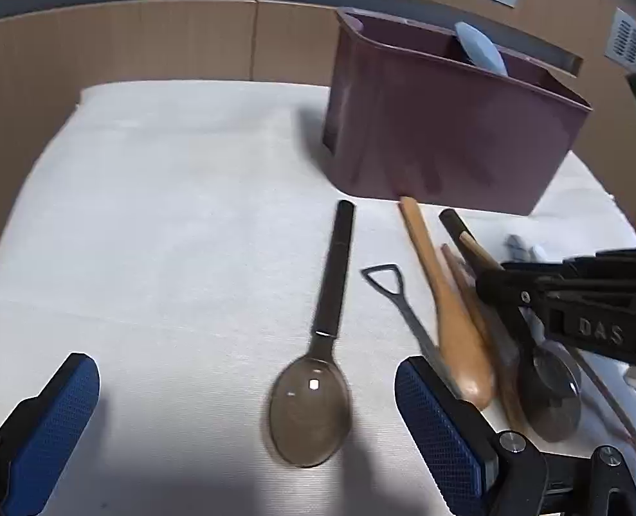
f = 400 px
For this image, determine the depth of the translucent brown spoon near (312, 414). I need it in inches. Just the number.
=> 5.6
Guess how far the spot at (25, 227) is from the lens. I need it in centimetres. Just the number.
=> 18.8
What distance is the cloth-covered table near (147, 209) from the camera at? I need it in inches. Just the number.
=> 8.5
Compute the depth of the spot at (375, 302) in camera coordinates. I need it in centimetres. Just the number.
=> 20.2
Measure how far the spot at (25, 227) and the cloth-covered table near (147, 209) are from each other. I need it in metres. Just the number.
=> 0.079
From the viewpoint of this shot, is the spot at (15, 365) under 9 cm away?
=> no
